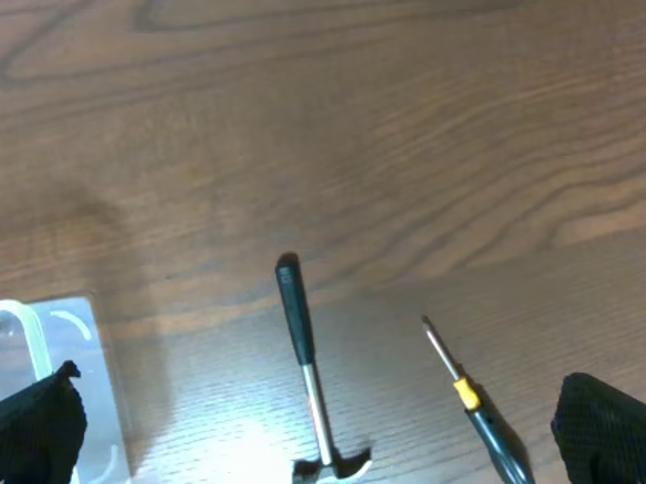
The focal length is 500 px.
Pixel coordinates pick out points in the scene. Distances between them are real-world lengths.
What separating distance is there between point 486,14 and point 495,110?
0.076 metres

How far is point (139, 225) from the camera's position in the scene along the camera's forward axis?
40.5cm

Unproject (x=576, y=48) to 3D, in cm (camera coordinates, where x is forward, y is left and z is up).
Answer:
(38.4, -19.8, 15.1)

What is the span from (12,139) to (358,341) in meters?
0.333

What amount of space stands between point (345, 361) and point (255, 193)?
153 millimetres

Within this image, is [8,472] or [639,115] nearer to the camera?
[8,472]

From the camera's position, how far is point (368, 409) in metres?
0.400

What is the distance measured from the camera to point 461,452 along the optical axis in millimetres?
398

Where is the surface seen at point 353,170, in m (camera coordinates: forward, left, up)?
(0.395, -0.024, 0.057)

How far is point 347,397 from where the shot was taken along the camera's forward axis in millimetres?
401

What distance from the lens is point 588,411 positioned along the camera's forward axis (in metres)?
0.086

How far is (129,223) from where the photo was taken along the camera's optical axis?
0.406 metres

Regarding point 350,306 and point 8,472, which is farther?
point 350,306

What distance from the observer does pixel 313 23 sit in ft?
1.290

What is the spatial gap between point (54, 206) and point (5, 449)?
1.264ft

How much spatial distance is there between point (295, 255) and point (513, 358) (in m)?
0.190

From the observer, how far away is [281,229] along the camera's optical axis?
400mm

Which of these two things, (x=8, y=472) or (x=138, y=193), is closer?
(x=8, y=472)

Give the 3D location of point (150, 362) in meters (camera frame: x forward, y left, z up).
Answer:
(0.408, 0.143, -0.100)

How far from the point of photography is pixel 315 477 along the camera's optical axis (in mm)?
398

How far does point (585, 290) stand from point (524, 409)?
0.105 meters
